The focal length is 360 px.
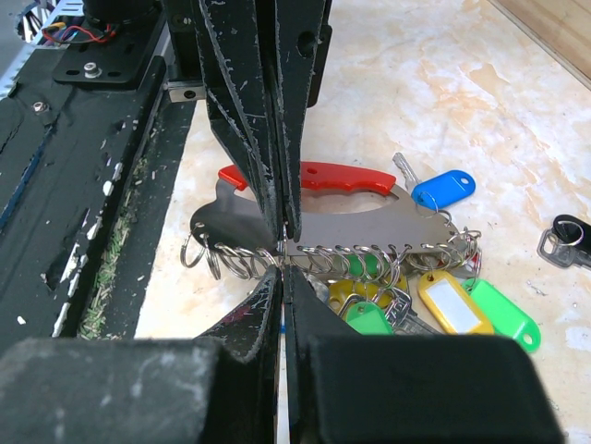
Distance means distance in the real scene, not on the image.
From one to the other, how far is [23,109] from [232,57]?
244mm

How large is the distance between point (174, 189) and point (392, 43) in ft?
0.79

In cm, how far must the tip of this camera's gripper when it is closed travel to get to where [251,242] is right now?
2.8

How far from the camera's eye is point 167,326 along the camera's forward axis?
201 millimetres

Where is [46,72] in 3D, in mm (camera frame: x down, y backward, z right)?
(-128, -302, -210)

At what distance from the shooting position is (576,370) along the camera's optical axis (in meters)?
0.19

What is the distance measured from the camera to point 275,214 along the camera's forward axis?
15.4 cm

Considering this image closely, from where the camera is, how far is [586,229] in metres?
0.22

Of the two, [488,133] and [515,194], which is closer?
[515,194]

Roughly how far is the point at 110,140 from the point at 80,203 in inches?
2.28

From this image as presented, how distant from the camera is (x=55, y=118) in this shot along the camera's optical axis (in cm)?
27.6

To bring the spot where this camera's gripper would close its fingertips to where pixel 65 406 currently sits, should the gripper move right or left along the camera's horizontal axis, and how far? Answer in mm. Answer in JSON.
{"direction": "left", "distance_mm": 16}

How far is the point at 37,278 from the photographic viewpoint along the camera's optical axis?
8.39 inches

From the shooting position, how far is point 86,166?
0.26 m

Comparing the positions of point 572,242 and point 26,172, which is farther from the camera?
point 26,172

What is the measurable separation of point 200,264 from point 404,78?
228 millimetres

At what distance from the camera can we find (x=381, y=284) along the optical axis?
19.1cm

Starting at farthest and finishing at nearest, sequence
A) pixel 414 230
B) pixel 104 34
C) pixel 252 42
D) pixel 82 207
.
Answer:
1. pixel 104 34
2. pixel 82 207
3. pixel 414 230
4. pixel 252 42

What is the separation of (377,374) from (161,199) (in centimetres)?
25.7

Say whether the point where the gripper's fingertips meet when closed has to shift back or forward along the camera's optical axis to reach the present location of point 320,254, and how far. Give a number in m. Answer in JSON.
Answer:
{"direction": "forward", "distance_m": 0.025}

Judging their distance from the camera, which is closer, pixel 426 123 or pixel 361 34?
pixel 426 123

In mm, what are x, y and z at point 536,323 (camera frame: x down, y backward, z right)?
(55, -200, 134)

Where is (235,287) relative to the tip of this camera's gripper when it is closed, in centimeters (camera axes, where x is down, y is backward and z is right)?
(1.6, -6.3, -3.1)

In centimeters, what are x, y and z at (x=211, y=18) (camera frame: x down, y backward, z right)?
(-7.1, -12.3, -2.9)

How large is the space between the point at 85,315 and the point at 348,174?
18.7 centimetres

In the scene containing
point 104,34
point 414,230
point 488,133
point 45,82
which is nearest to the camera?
point 414,230

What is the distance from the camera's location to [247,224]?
0.583 ft
